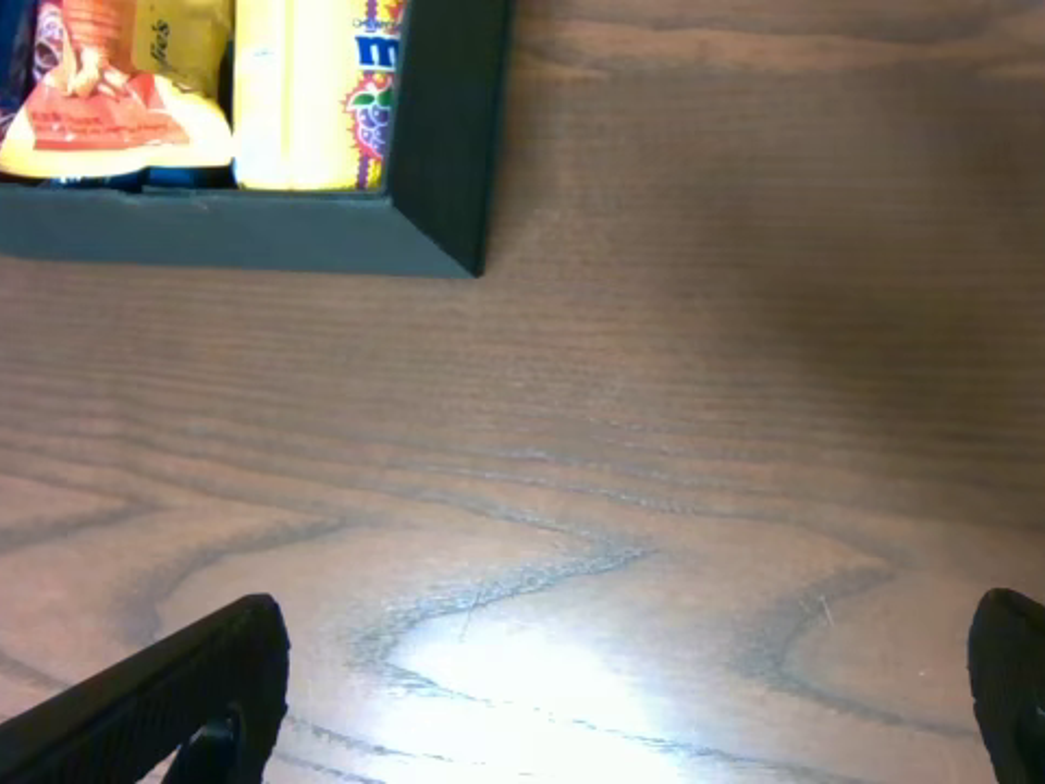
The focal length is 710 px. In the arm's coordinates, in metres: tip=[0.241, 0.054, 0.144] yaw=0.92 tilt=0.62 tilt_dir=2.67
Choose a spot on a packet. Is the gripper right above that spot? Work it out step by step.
Packet: pixel (312, 46)
Spot straight below the gripper: (675, 566)
Offset right in the picture ≈ -0.095 m
Offset up in the picture ≈ 0.144 m
Picture right, in the arm's axes = (cos(yaw), sin(yaw)) = (cos(0.92), sin(0.92)) = (0.606, 0.796)
Picture up, in the arm's axes = (-sin(yaw), cos(yaw)) = (-0.796, 0.606)
Move = offset right × picture right + offset up × picture up = -0.095 × (0.606, 0.796) + 0.144 × (-0.796, 0.606) = (-0.172, 0.012) m
New position = tip + move = (0.241, 0.054) + (-0.172, 0.012) = (0.069, 0.066) m
Distance to move = √((-0.172)² + 0.012²) = 0.172 m
Lined up (within 0.02 m)? 0.172 ≥ 0.02, so no
